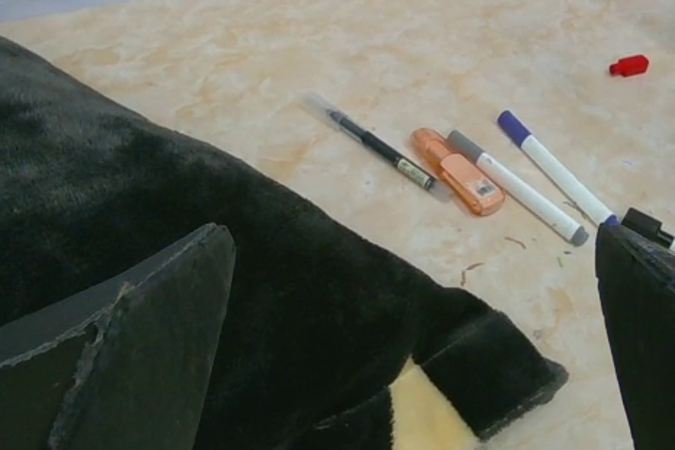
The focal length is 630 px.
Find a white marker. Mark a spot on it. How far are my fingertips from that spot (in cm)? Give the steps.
Where the fingertips would meet: at (412, 241), depth: about 14.9 cm
White marker: at (540, 206), depth: about 41.4 cm
Forward = object depth - fingertip depth = 41.4 - 14.9 = 26.5 cm
Right of the fingertips: about 8.4 cm
Down from the fingertips: about 1.2 cm
Total distance = sqrt(forward^2 + right^2 + down^2) = sqrt(26.5^2 + 8.4^2 + 1.2^2) = 27.8 cm
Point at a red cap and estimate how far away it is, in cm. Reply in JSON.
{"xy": [630, 66], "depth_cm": 53.4}
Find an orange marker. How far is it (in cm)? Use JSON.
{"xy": [481, 195], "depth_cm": 41.2}
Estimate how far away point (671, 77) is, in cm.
54.1
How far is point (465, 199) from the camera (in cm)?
41.2
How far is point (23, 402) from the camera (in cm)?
7.0
